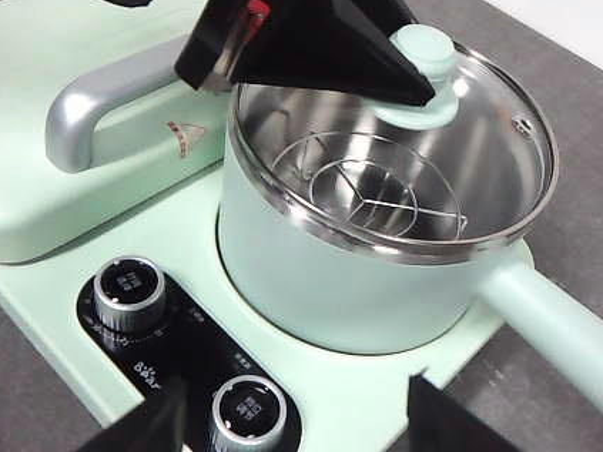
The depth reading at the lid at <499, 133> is 33cm.
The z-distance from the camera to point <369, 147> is 37cm.
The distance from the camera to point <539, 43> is 66cm.
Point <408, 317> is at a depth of 30cm.
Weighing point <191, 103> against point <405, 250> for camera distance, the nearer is point <405, 250>.
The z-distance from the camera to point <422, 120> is 28cm.
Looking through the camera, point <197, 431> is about 28cm away.
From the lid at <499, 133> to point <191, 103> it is 17cm.
